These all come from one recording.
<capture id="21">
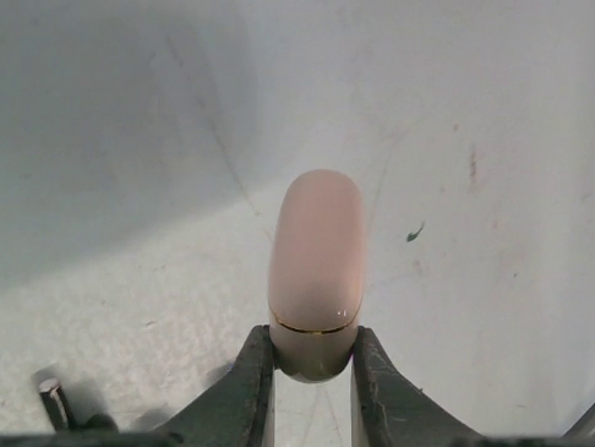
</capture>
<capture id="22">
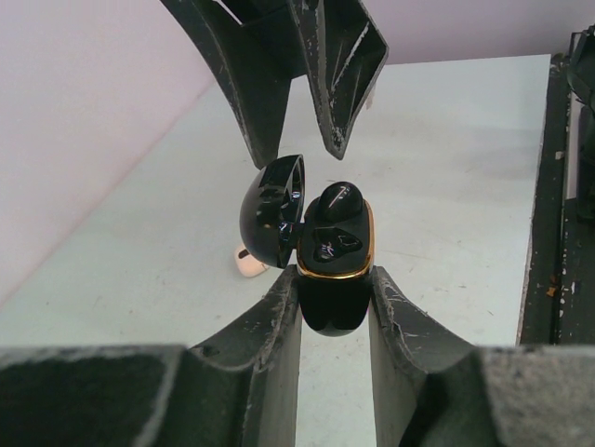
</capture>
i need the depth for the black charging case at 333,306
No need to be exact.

12 centimeters.

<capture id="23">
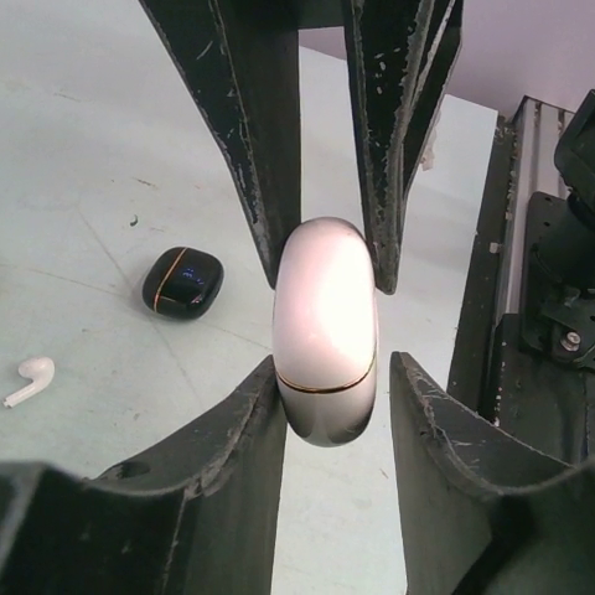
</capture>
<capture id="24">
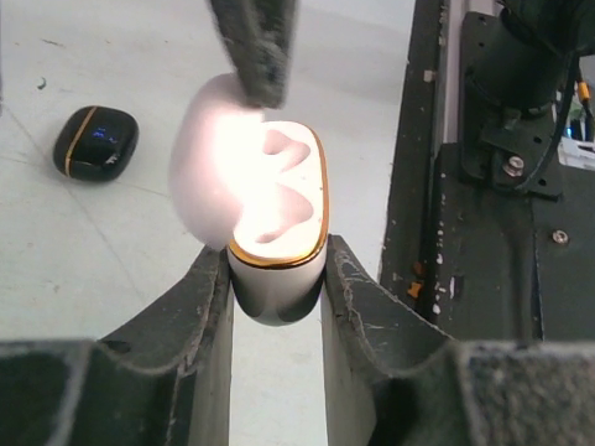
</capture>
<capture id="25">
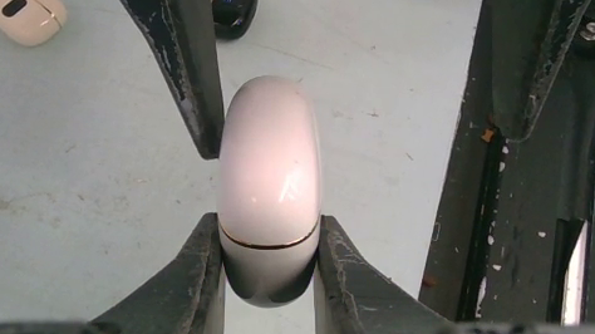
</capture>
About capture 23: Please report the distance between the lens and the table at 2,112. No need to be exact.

45 centimeters.

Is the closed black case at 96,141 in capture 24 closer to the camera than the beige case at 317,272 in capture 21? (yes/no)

No.

